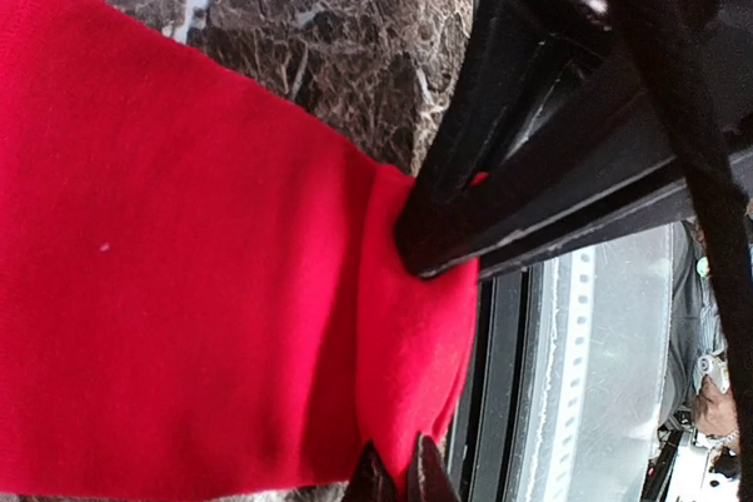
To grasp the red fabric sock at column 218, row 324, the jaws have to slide left.
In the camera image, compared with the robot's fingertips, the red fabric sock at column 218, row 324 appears higher.
